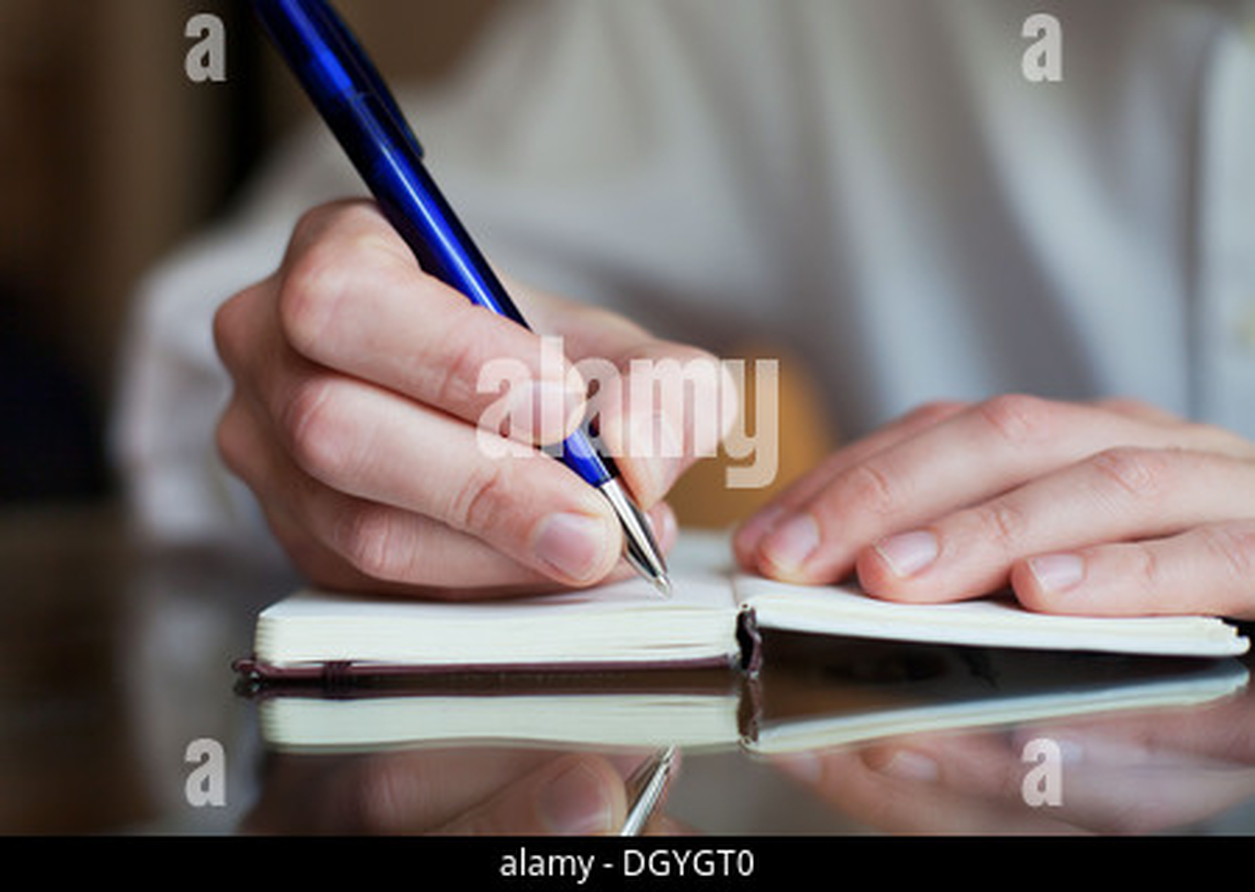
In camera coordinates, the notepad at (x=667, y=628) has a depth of 327 millimeters.
